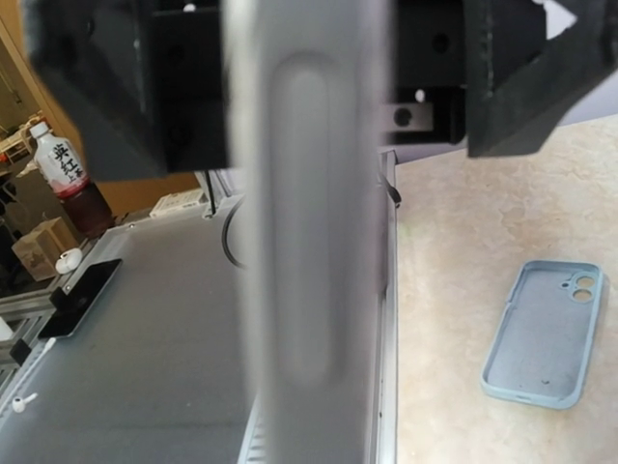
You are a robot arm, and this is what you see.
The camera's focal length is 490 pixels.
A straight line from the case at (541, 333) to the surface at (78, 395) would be 479 millimetres long.
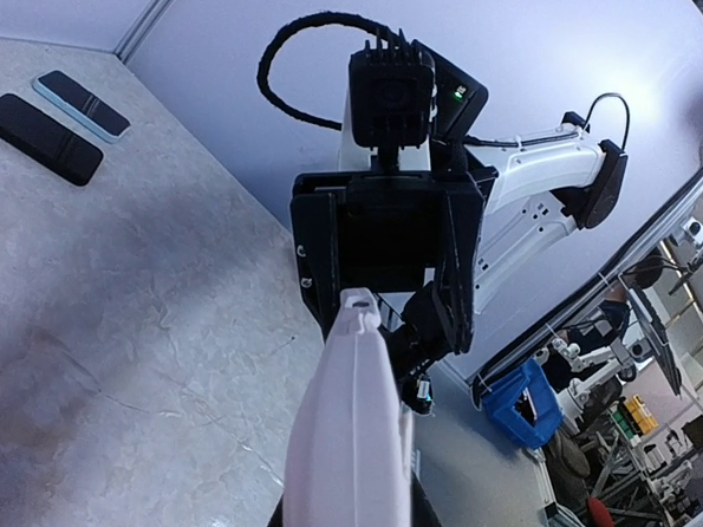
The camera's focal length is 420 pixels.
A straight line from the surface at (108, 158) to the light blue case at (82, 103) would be 100 millimetres long.
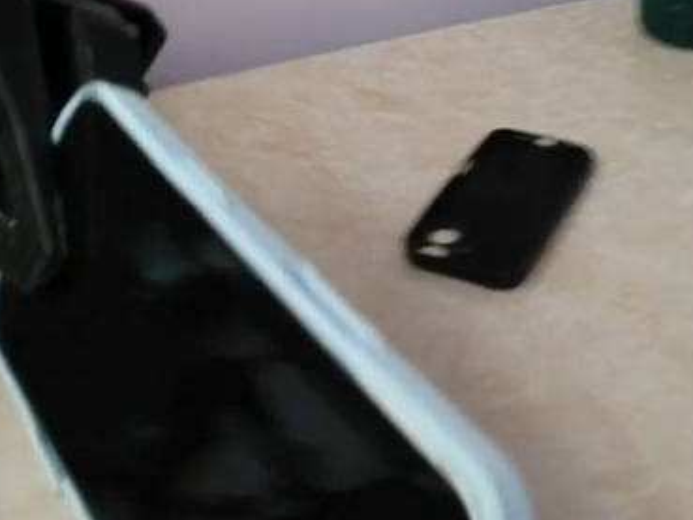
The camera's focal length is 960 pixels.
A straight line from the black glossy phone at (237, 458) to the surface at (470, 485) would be 48 millimetres long.
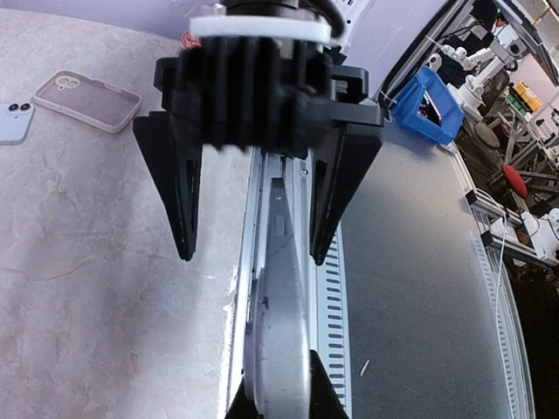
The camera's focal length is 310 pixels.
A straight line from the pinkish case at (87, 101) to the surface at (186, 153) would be 316 millimetres long.
